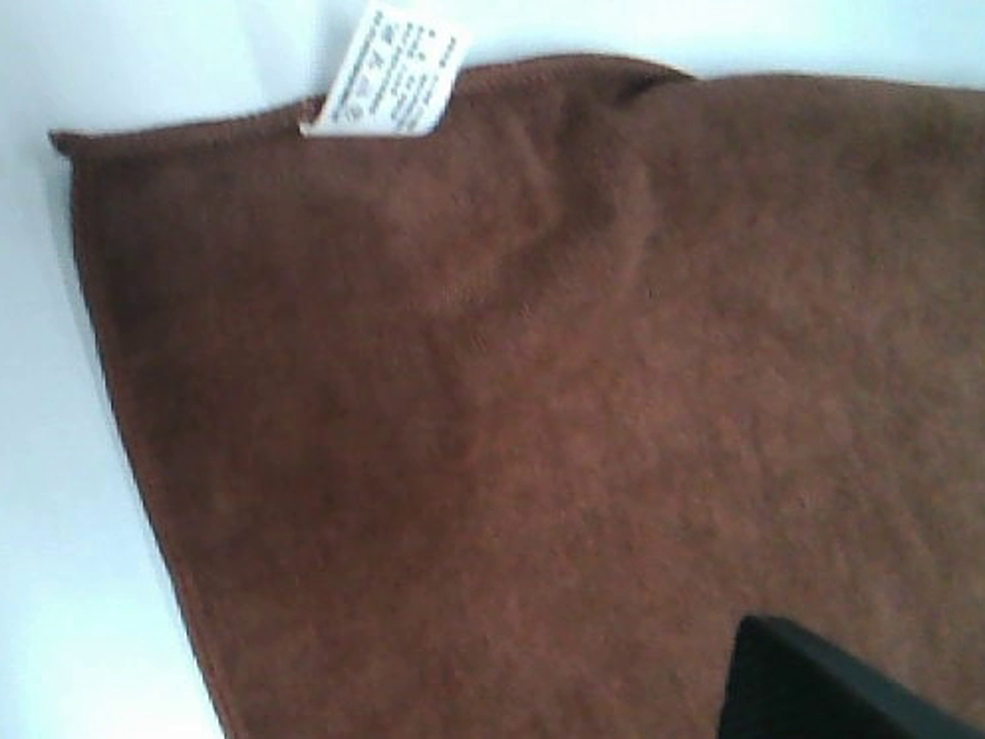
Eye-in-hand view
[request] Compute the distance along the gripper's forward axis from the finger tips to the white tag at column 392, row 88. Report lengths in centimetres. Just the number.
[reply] 12.0
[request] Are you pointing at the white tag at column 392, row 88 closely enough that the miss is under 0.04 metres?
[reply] no
